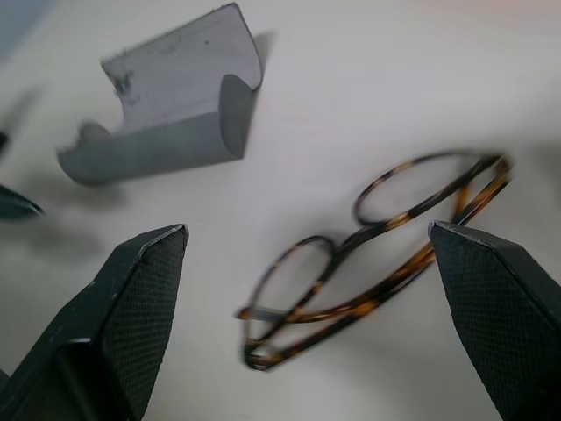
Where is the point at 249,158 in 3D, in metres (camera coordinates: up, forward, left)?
(0.033, 0.217, 0.017)

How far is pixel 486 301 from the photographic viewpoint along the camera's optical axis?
7.4 centimetres

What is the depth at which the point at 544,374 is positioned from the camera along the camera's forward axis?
6.0cm

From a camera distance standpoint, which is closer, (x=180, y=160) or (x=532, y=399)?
(x=532, y=399)

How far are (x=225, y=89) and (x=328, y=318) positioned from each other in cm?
15.5

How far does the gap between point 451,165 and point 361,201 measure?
42mm

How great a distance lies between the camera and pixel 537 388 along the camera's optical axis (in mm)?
61

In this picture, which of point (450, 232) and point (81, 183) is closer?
point (450, 232)

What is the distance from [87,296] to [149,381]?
24 millimetres

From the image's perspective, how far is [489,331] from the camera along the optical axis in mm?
73

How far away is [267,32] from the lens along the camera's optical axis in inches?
10.68

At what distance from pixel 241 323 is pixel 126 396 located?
0.348 ft

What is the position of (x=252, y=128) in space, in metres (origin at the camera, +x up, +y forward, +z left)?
(0.054, 0.229, 0.016)

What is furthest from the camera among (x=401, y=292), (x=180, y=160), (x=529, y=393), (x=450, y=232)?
(x=180, y=160)

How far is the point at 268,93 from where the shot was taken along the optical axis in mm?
238

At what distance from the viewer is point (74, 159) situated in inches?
10.16

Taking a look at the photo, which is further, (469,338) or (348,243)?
(348,243)

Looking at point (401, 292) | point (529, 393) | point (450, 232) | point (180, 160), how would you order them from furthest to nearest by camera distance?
point (180, 160)
point (401, 292)
point (450, 232)
point (529, 393)

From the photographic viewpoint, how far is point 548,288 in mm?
62

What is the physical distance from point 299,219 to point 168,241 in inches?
3.91

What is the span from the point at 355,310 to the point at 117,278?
10.2cm

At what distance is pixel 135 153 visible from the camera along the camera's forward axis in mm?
240

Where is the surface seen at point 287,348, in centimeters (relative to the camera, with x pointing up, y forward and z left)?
(-5.9, 14.9, -0.5)
